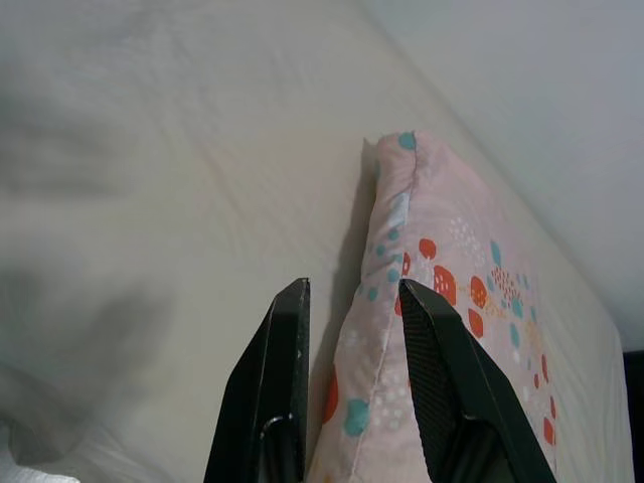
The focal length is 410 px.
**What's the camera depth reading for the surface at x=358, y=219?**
21.2 inches

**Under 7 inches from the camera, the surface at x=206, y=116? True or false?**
false

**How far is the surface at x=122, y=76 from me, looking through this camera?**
16.9 inches

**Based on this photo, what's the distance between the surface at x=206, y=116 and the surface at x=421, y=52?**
23.1 inches

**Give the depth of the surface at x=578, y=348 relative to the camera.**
31.9 inches

